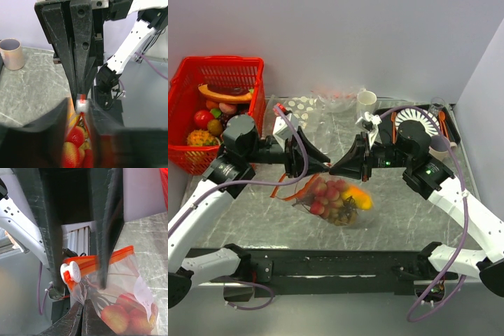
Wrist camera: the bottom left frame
the little white slider at column 70, row 272 separation from fingertips (cm):
2.9
